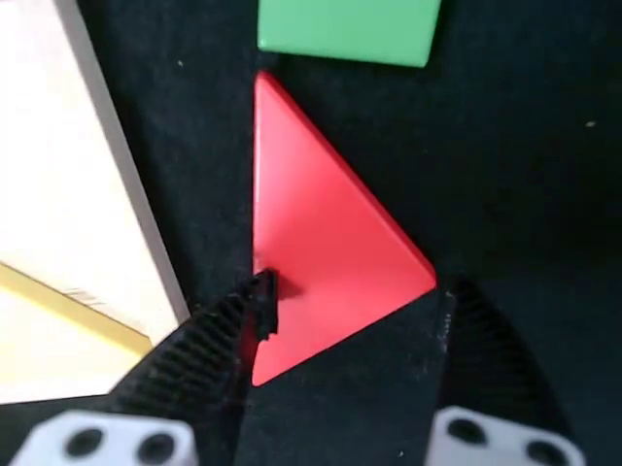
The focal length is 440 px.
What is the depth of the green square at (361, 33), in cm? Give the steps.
Physical size ≈ 3.5 cm
Edges: (258, 33), (433, 33)
Size in the image = 433 - 258 = 175 px
Depth = focal length · physical size / size in the image = 440 · 3.5 / 175 = 8.8 cm
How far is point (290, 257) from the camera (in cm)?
12.3
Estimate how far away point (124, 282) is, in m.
0.130
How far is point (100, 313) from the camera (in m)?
0.138
